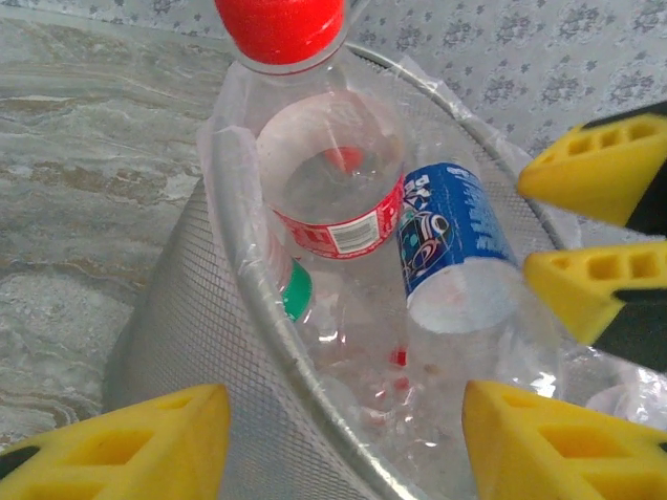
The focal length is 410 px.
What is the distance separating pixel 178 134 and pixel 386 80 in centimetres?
32.9

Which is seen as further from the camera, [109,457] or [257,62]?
[257,62]

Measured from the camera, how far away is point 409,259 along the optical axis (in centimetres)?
20.4

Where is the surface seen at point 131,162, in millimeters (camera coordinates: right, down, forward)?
(-215, -93, 438)

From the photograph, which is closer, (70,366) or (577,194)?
(577,194)

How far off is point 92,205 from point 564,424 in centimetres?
42.3

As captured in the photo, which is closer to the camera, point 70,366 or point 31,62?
point 70,366

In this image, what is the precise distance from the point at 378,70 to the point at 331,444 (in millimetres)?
214

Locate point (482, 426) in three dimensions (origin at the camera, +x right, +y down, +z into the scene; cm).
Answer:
(2.9, 3.5, 8.0)

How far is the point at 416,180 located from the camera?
0.751 ft

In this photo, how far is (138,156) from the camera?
0.447 m

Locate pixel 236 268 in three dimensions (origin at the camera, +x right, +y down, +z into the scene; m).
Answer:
(-0.027, 0.005, 0.114)

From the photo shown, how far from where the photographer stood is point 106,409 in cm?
30.8

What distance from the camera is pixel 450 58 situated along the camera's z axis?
2.181 ft

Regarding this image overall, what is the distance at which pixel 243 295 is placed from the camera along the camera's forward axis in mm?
113

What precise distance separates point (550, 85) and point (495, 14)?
0.450 feet

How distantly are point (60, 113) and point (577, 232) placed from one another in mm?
483

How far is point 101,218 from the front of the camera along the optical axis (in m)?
0.388

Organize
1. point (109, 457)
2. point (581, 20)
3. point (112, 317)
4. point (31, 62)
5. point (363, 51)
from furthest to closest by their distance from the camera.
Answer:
point (581, 20) > point (31, 62) > point (112, 317) > point (363, 51) > point (109, 457)

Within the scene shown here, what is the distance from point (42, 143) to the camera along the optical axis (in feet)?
1.277

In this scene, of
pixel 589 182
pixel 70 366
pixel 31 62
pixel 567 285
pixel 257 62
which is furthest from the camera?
pixel 31 62

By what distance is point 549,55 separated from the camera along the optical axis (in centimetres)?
57.9

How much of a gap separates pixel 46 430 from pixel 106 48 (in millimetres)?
429
